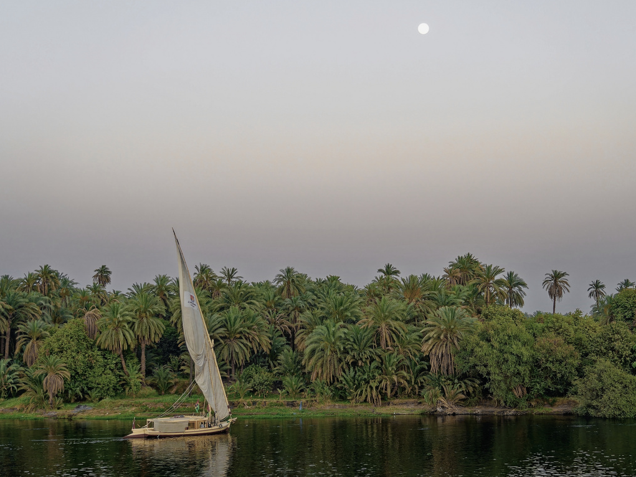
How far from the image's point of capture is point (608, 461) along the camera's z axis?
64.2m

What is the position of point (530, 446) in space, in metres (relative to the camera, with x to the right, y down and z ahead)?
(21.49, 21.11, 73.65)

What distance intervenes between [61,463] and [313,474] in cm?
2465

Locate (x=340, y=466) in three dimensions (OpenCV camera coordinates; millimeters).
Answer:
(1977, 20058, 64575)

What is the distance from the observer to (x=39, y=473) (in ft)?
209

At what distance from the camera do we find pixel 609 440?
76.7m

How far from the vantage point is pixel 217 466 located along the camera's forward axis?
66.9 m

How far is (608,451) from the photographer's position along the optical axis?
69.2 m

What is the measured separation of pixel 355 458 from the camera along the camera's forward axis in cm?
6869

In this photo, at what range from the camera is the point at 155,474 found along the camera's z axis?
62937 mm

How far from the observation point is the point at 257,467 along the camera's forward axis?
6485cm

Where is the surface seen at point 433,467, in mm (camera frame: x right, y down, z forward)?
(9897, 19689, 62748)

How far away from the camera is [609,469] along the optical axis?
60325mm
